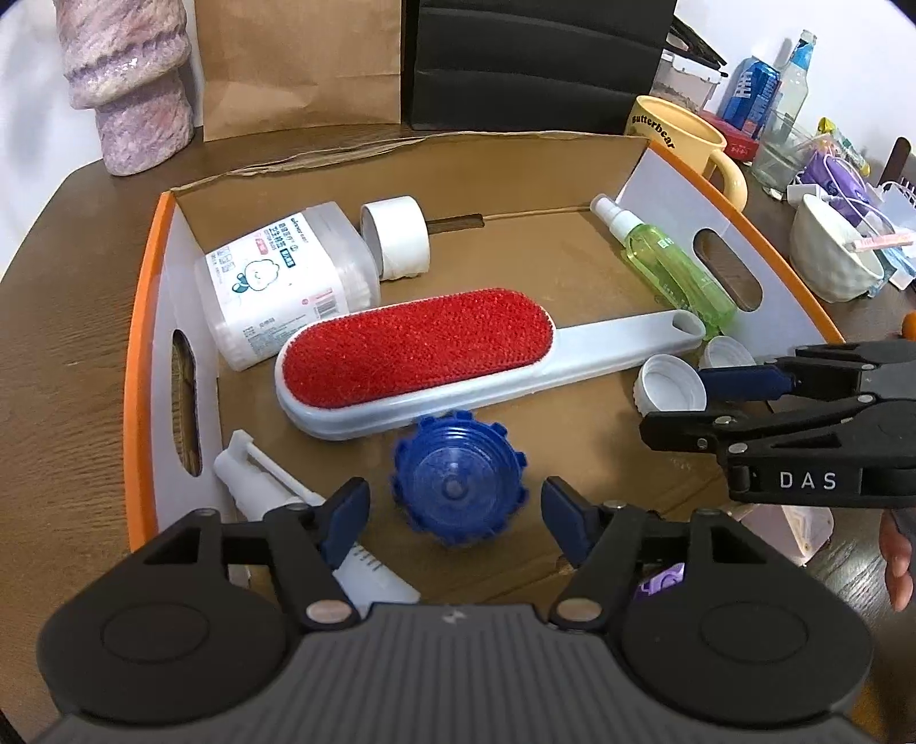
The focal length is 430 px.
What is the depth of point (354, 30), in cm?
28.1
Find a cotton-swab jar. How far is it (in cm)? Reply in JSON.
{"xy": [281, 287], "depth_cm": 17.5}
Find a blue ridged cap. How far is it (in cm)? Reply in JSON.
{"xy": [457, 478], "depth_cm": 15.0}
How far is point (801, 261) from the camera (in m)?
0.307
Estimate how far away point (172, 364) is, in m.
0.151
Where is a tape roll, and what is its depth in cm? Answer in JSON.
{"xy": [395, 235], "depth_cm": 20.6}
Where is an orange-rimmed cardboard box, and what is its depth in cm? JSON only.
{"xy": [146, 298], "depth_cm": 13.3}
